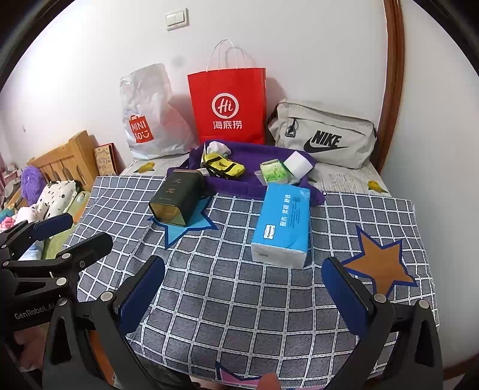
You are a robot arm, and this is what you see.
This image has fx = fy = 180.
Q: Imagine someone sliding the dark green tin at (177, 198) over to the blue tissue pack at (284, 222). Right or left, in the image?
A: right
Q: right or left: where does the yellow sock at (223, 166) have to go to get to the white sponge block at (298, 163)?
A: right
Q: Is the white sponge block at (298, 163) over 3 in wide? Write 1 for yes and 0 for no.
A: 0
Q: From the purple towel at (239, 186), in which camera directions and by how much does the dark green tin at (177, 198) lie? Left/right, up/down, forward/back please. Report lengths in inches.
A: 4.8 in to the left, then 1.1 in down, then 2.6 in back
